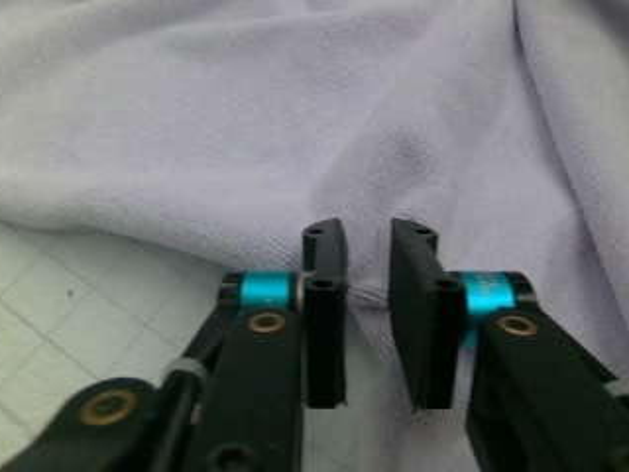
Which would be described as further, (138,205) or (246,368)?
(138,205)

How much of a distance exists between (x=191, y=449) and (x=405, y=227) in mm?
67

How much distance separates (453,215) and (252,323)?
80 millimetres

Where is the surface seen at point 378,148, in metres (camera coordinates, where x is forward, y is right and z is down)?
(0.137, 0.021, -0.028)

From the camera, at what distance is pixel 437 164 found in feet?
0.430

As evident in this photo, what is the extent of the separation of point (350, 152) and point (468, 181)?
40 millimetres

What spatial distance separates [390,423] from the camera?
9.3 cm

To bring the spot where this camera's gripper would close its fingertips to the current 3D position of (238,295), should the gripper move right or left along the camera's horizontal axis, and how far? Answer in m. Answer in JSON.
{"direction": "left", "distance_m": 0.027}

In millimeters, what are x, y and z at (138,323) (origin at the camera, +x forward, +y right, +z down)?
(134, -55, 27)

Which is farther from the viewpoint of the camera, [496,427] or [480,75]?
[480,75]

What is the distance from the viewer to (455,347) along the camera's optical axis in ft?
0.250

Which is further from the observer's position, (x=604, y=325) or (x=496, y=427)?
(x=604, y=325)

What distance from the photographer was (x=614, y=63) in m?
0.168

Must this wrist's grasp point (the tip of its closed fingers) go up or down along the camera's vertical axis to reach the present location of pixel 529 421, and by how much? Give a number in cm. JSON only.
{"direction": "down", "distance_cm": 1.6}

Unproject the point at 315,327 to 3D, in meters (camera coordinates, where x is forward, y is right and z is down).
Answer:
(0.077, 0.000, 0.017)

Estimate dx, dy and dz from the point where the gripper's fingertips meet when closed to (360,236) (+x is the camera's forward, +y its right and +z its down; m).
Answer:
(0.007, 0.001, -0.007)

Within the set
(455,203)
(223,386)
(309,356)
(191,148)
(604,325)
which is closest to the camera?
(223,386)

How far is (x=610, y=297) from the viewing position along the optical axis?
0.116 m

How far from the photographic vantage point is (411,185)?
5.09 inches

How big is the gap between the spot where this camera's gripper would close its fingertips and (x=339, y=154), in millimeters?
49

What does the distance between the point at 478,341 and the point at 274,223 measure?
66 mm

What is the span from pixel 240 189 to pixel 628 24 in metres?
0.179

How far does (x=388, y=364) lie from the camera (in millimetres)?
98

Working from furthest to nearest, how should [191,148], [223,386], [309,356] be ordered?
[191,148], [309,356], [223,386]

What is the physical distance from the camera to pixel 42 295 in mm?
139

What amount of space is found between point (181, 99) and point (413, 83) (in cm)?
9.3

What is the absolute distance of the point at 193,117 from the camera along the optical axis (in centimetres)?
16.9
